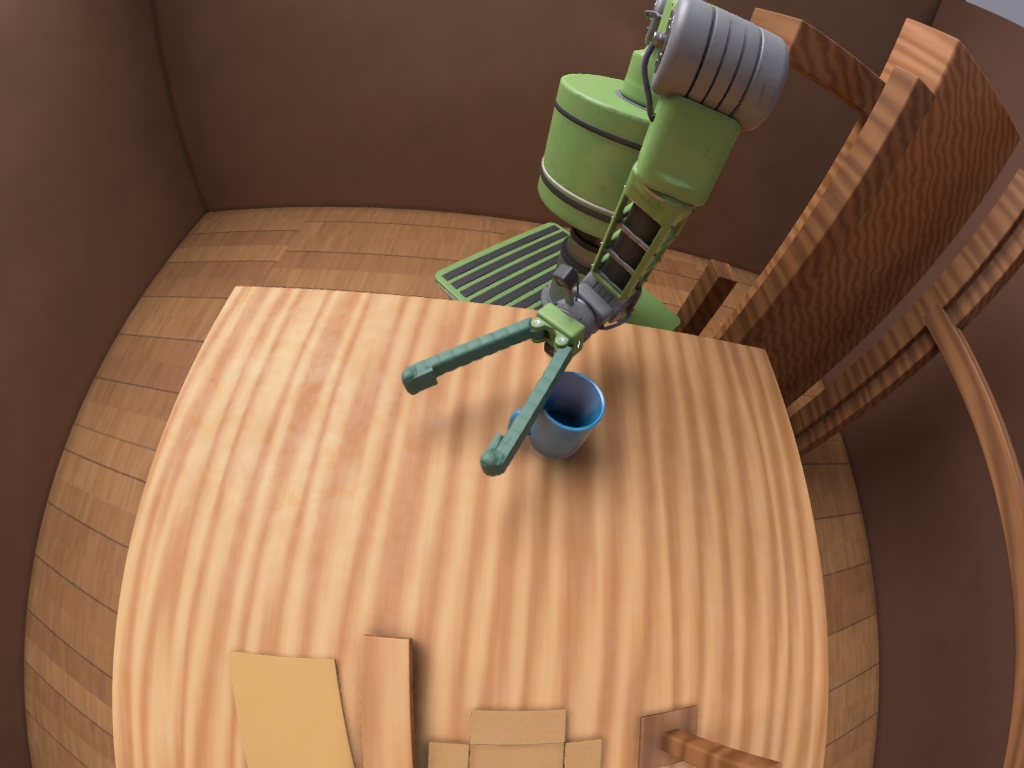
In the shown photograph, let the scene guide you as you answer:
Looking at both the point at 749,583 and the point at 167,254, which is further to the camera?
the point at 167,254

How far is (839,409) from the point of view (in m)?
1.036

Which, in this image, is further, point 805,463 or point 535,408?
point 805,463

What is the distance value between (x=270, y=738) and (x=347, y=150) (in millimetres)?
2324

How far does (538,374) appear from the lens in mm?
651

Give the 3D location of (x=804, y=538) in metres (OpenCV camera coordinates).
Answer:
(0.537, 0.283, 0.541)

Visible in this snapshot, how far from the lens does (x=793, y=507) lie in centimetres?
57.3

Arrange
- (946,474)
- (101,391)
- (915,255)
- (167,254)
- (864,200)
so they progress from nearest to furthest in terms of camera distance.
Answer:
(864,200), (915,255), (946,474), (101,391), (167,254)

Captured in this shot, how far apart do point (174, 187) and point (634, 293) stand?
2.678 metres

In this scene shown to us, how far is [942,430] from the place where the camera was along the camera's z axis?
0.980m

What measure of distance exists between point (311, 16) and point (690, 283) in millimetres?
2482

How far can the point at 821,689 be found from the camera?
0.380 m

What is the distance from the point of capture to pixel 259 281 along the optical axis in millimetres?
1655

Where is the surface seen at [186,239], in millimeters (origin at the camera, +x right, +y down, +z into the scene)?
(-2087, -927, 1783)

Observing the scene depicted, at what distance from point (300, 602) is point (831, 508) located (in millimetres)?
2114

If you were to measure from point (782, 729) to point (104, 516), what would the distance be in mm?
2181

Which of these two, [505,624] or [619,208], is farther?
[505,624]

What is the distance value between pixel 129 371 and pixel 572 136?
2.118 m

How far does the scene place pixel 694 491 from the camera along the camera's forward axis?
1.874 feet

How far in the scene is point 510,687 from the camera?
1.278 feet

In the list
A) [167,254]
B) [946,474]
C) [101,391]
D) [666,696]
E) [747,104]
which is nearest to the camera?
[747,104]

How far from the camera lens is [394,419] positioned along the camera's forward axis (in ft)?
1.871

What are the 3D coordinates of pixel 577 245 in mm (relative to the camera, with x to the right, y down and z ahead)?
(153, -325, 872)
